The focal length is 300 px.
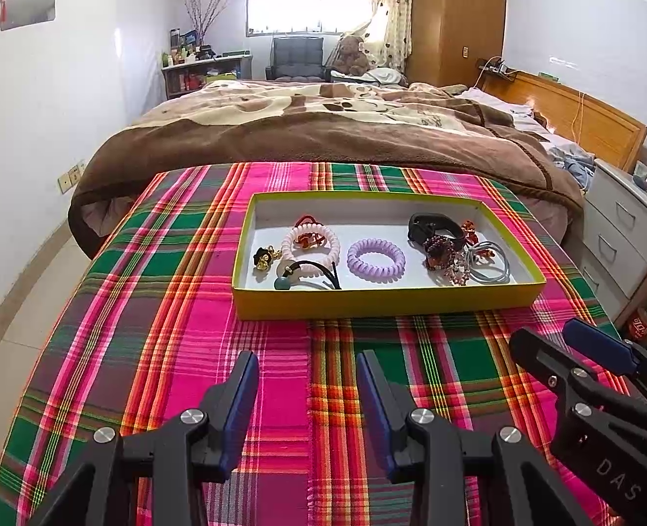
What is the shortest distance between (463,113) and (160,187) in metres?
1.309

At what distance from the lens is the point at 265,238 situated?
308 millimetres

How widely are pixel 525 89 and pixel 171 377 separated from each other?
7.436 ft

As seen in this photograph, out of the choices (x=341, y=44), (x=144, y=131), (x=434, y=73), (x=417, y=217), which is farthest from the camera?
(x=341, y=44)

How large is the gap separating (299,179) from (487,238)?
265 millimetres

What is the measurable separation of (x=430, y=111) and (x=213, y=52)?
214.2 cm

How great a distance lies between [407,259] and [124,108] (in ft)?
7.190

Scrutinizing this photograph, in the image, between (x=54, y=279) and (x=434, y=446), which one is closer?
(x=434, y=446)

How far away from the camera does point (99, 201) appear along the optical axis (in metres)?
0.683

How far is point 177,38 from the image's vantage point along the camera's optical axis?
1982 mm

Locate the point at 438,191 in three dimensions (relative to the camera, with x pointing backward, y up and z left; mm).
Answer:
(-422, 108, -172)

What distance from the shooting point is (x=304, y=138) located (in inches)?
30.00

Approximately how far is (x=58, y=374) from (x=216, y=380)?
143 mm

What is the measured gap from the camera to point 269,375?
0.627ft

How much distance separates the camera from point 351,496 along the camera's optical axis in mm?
131

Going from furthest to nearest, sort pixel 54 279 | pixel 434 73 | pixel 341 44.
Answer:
1. pixel 341 44
2. pixel 434 73
3. pixel 54 279

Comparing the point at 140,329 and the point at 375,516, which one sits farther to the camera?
the point at 140,329

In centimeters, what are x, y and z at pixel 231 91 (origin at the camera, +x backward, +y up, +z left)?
(-119.9, 80.5, 41.6)

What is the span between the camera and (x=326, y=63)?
236.1 centimetres

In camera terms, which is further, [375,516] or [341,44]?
[341,44]

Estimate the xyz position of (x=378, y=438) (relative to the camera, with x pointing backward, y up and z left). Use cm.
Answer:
(-7.5, -5.0, -1.6)

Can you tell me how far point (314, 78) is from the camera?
2.230 m

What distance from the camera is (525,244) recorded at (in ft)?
1.100
